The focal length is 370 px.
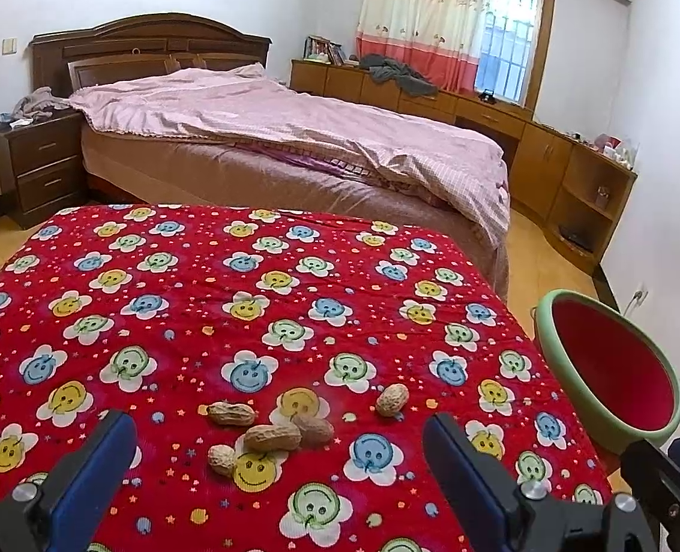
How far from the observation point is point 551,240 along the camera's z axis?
2.499 meters

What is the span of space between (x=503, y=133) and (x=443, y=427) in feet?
10.913

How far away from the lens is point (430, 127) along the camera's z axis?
78.47 inches

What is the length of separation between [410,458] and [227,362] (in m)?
0.143

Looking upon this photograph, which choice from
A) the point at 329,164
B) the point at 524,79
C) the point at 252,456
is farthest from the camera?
the point at 524,79

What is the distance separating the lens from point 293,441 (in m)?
0.198

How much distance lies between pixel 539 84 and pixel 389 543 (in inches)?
149.66

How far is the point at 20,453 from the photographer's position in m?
0.140

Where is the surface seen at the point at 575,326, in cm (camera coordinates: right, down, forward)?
(34.6, 6.3, 45.5)

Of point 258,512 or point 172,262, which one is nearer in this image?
point 258,512

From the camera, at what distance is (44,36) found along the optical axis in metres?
1.166

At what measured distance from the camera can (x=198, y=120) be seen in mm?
1284

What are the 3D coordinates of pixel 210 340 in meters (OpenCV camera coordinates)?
(-0.097, 0.048, 0.263)

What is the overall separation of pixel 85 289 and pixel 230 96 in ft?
6.586

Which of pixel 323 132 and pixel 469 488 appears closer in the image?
pixel 469 488

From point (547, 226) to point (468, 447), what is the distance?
119.97 inches

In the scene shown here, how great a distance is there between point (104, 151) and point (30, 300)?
1.500 meters

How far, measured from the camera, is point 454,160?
101.0 centimetres

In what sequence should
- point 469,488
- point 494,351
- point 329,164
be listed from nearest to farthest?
point 469,488
point 494,351
point 329,164

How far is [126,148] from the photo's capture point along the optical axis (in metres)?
1.316

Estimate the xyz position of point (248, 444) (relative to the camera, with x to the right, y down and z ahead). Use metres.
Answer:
(-0.051, 0.097, 0.193)

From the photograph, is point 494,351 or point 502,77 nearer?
point 494,351

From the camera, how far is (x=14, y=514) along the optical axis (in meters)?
0.041
